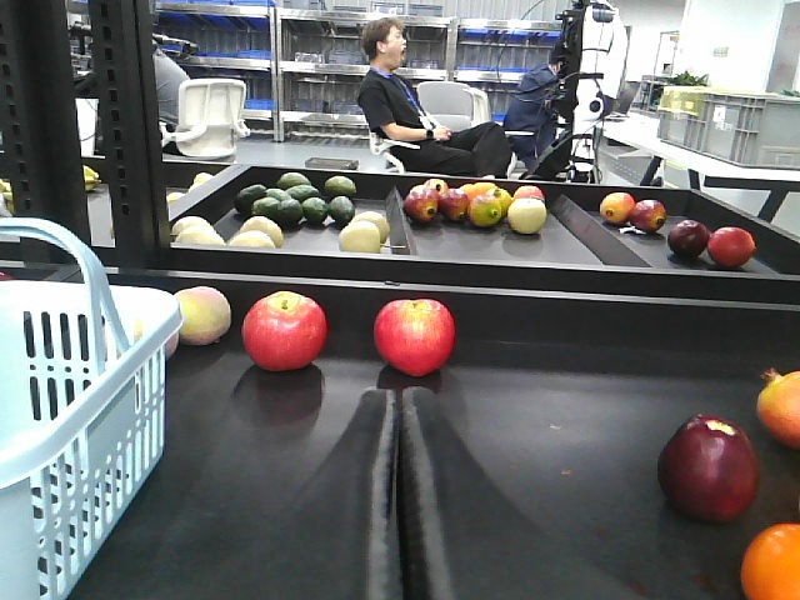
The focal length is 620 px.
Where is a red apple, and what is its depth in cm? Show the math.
Pixel: (415, 330)
Edge pixels: (374, 337), (454, 337)
Size in pixels = 454 - 374 = 80 px
True size ≈ 9.5 cm
Depth = focal length * true size / size in pixels = 620 * 9.5 / 80 = 73.6 cm
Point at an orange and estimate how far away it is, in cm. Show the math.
Pixel: (779, 399)
Edge pixels: (778, 373), (778, 440)
Size in pixels = 440 - 373 = 67 px
True size ≈ 6.9 cm
Depth = focal length * true size / size in pixels = 620 * 6.9 / 67 = 63.9 cm
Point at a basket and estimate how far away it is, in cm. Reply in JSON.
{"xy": [81, 421], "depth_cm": 37.5}
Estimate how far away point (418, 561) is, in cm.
8.0
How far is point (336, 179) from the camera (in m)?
1.543
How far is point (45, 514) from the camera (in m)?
0.373
